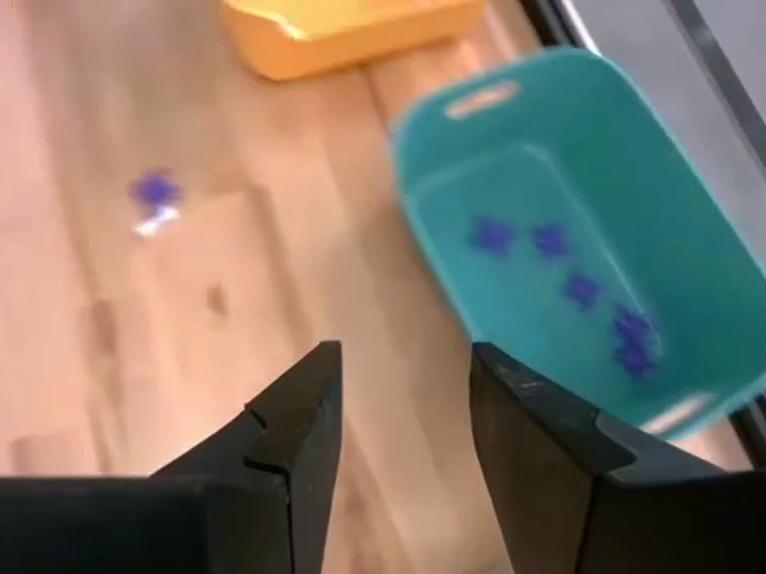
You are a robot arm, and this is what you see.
The teal bin at (610,303): how far in front of the fingers, along the direction the hand points (mm)?
Answer: To be level with the teal bin at (610,303), the gripper must still advance 207 mm.
left/right distance from the fingertips to the teal bin at (610,303)
(Unit: mm)
Answer: Measured left/right from the fingertips, the teal bin at (610,303) sits 145 mm to the right.
